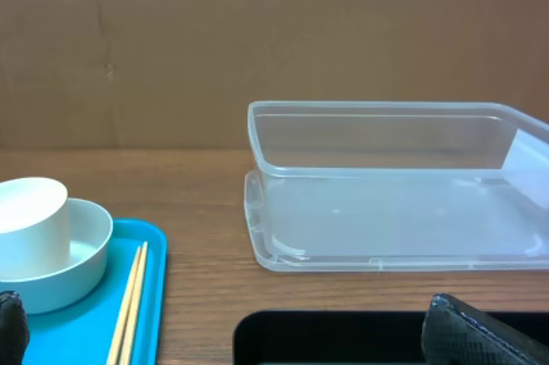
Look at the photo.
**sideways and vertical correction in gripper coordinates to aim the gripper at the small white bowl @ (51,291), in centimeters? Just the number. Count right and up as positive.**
-13.4, -15.4

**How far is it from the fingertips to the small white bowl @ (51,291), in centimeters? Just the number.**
27.1

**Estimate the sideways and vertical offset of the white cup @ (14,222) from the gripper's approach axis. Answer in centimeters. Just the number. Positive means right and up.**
-15.5, -9.6

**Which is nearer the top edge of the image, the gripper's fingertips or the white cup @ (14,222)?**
the white cup @ (14,222)

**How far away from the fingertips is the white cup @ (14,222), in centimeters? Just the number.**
26.2

